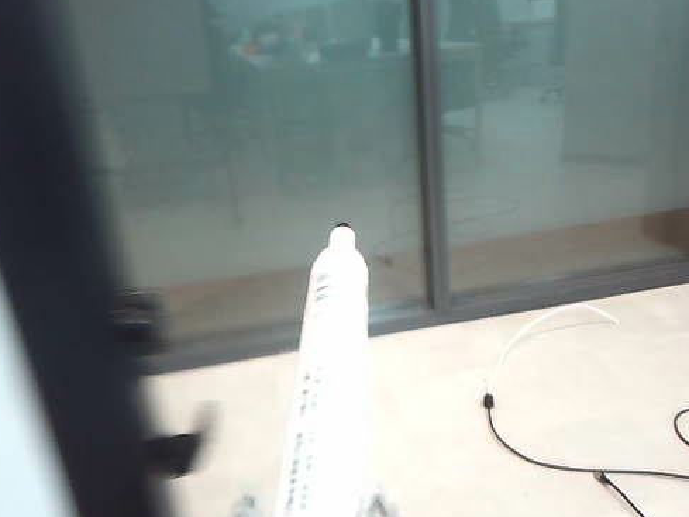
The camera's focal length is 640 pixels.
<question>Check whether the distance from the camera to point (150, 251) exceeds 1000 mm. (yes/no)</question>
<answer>Yes.</answer>
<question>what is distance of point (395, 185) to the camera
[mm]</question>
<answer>2068</answer>
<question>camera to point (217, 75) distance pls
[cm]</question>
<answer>182.8</answer>
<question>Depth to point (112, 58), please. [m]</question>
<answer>1.756</answer>
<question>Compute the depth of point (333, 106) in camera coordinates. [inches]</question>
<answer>75.9</answer>
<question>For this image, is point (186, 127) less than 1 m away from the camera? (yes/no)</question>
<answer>No.</answer>
